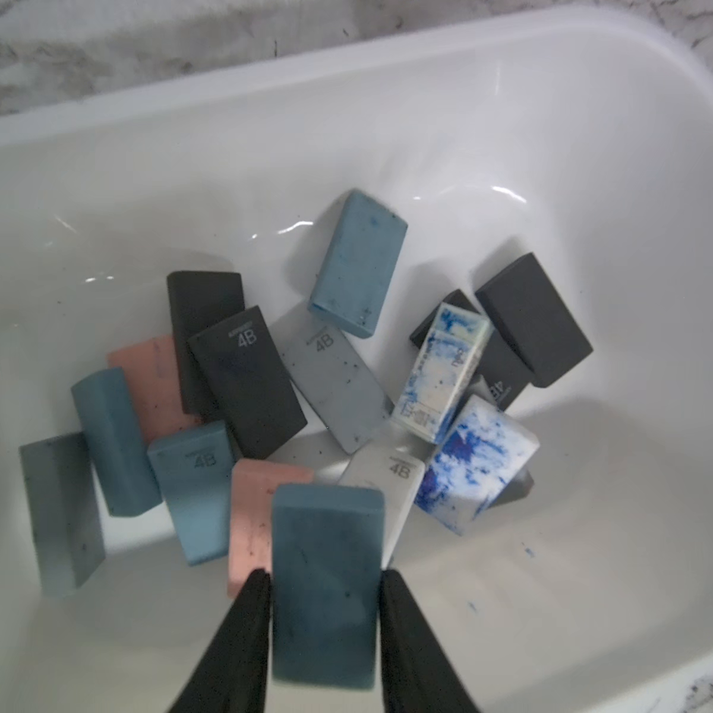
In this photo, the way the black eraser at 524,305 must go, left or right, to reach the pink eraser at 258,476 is left.
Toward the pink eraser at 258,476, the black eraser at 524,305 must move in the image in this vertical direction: down.
